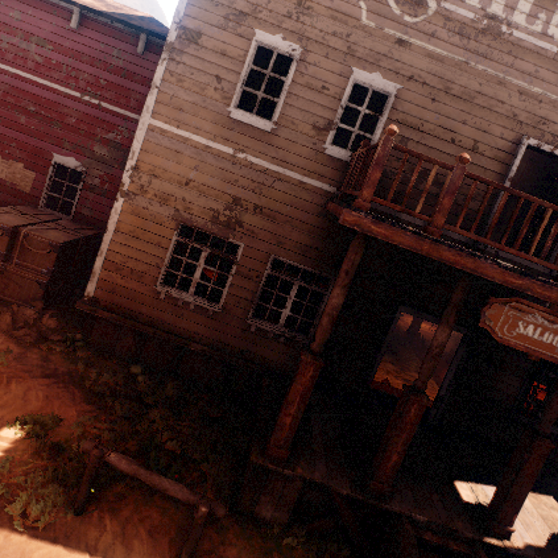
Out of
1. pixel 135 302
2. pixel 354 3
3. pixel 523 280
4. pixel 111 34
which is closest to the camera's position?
pixel 523 280

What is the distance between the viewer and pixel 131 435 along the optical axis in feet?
24.5

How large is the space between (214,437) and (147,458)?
1401 millimetres

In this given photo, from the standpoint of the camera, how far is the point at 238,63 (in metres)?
7.81

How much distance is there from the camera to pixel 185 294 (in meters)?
8.92

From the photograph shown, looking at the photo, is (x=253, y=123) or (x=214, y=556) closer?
(x=214, y=556)

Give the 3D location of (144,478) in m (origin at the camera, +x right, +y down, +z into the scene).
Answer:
(-1.66, 2.43, 5.59)

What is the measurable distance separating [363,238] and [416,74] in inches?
164

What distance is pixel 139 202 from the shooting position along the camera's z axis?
27.9ft

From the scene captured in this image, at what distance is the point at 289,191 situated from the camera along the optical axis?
329 inches

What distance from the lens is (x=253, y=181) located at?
27.4ft

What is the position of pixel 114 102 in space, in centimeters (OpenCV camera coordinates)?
(-433, -469, 1081)

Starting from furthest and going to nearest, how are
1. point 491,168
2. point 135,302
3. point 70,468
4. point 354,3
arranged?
1. point 135,302
2. point 491,168
3. point 354,3
4. point 70,468

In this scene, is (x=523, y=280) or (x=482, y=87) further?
(x=482, y=87)

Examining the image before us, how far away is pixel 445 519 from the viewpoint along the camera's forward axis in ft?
21.9

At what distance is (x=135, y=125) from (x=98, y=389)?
670cm

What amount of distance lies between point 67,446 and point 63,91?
8.80 meters

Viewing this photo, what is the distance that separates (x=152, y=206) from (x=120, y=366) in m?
3.46

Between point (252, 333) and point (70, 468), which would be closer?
point (70, 468)

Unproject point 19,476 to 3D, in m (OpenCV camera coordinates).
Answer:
(-3.39, 2.55, 5.95)

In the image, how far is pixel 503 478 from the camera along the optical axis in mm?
6816

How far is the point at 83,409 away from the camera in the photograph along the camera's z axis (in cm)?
764

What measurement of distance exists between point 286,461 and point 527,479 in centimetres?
359
